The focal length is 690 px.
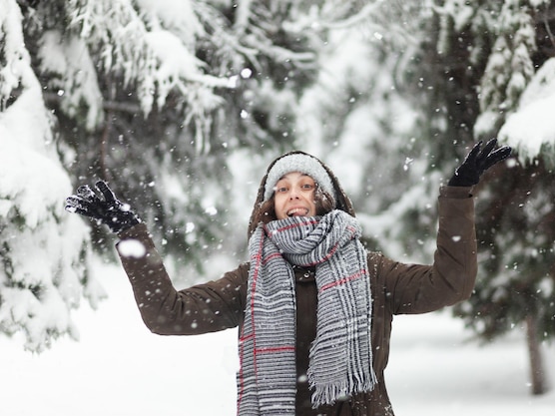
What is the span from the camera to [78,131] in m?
6.16

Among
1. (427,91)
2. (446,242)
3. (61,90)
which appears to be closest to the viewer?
(446,242)

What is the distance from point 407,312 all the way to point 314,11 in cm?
526

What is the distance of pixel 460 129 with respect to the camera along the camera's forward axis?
7129mm

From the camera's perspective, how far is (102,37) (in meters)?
5.61

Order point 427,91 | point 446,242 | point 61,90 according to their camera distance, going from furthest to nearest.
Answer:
1. point 427,91
2. point 61,90
3. point 446,242

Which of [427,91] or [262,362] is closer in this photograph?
[262,362]

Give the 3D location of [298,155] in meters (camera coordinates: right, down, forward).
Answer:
(0.08, -0.19, 2.48)

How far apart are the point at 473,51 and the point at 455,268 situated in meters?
5.29

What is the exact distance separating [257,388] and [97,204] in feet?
2.50

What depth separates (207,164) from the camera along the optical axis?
671 centimetres

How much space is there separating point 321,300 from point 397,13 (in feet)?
17.3

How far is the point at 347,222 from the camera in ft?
7.49

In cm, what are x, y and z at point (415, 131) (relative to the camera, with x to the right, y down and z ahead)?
(144, -80, 724)

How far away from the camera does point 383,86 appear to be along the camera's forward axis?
292 inches

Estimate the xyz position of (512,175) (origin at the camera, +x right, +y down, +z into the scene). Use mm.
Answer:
(2191, -307, 6467)

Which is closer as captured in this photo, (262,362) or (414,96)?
(262,362)

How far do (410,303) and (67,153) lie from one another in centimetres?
467

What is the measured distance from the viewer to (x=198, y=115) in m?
5.89

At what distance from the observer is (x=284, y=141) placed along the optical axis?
6.80m

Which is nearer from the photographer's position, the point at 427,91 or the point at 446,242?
the point at 446,242

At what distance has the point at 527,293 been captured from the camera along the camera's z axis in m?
6.54

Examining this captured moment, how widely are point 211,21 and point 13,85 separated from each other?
1.87 meters
